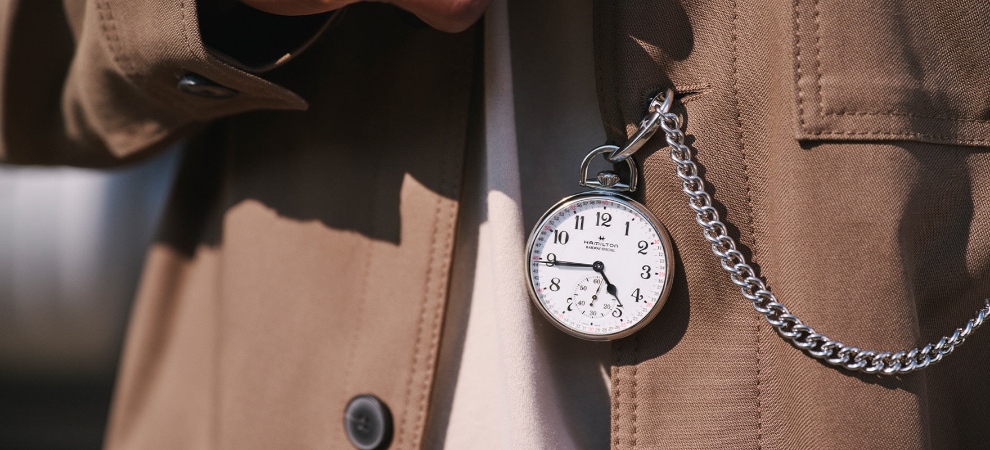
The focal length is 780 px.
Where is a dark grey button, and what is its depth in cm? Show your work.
Pixel: (204, 87)
Opposite edges: (179, 80), (237, 94)
Size in the image = √((237 − 179)² + (94 − 80)²) = 60 px
True size ≈ 2.1 cm
Depth = focal length × true size / size in the image = 780 × 2.1 / 60 = 27.3 cm
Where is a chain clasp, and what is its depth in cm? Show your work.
Pixel: (644, 126)
Opposite edges: (617, 161), (673, 91)
Size in the image = √((673 − 617)² + (161 − 91)²) = 90 px
True size ≈ 2.9 cm
Depth = focal length × true size / size in the image = 780 × 2.9 / 90 = 25.1 cm
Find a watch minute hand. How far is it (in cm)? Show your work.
Pixel: (565, 263)
Opposite edges: (534, 261), (594, 265)
Size in the image = √((594 − 534)² + (265 − 261)²) = 60 px
True size ≈ 2.1 cm
Depth = focal length × true size / size in the image = 780 × 2.1 / 60 = 27.3 cm
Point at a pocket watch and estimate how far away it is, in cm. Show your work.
Pixel: (599, 258)
Opposite edges: (593, 339), (607, 145)
Size in the image = √((607 − 593)² + (339 − 145)²) = 195 px
True size ≈ 6.6 cm
Depth = focal length × true size / size in the image = 780 × 6.6 / 195 = 26.4 cm
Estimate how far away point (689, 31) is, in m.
0.26
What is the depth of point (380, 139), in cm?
30.8
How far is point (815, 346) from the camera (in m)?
0.24
